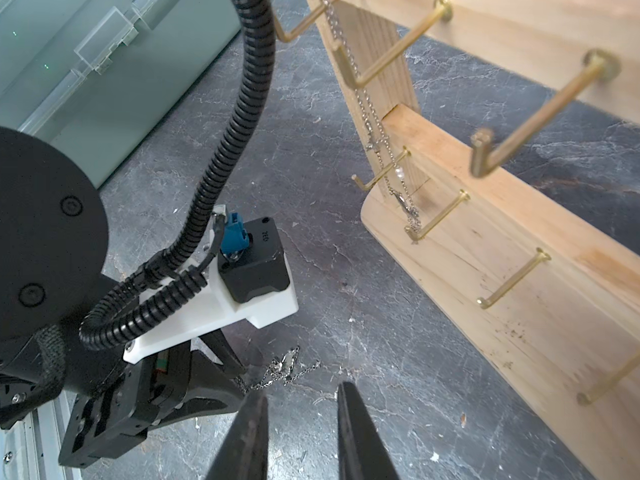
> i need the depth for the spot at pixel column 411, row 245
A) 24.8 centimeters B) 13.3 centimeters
A
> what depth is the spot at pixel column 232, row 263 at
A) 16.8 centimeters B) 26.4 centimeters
A
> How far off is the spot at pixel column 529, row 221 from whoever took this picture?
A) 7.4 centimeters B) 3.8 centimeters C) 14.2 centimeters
C
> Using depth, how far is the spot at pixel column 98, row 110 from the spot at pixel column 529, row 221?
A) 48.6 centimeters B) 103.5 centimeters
A
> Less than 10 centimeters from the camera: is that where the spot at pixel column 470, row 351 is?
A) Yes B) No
B
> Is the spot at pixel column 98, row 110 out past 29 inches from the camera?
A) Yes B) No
B
